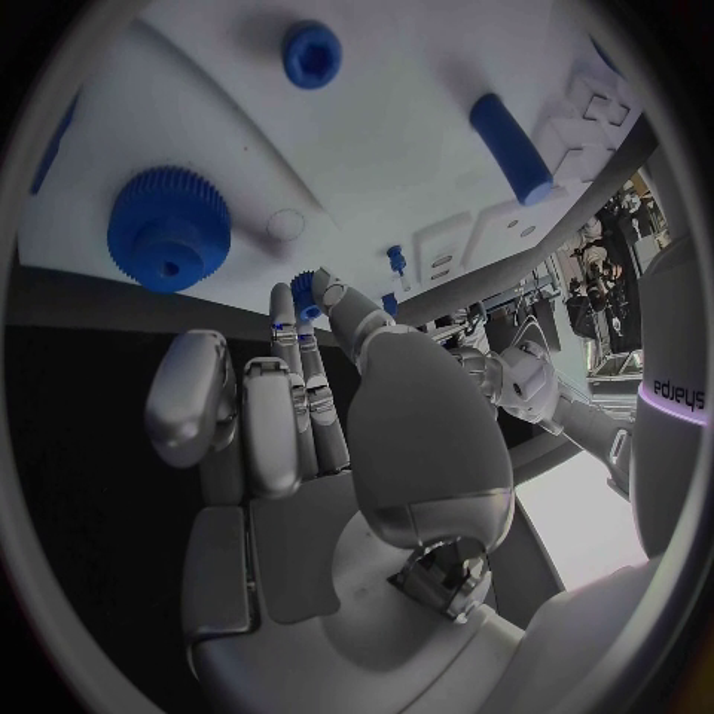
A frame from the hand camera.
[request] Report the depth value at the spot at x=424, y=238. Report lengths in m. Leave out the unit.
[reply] 0.15
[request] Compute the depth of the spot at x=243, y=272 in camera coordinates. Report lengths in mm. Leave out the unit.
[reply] 124
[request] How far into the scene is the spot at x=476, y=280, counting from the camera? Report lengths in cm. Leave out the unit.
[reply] 35
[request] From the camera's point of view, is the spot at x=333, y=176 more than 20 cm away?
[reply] no
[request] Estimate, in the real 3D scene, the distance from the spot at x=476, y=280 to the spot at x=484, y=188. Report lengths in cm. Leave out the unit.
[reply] 29
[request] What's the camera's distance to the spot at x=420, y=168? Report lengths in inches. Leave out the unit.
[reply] 3
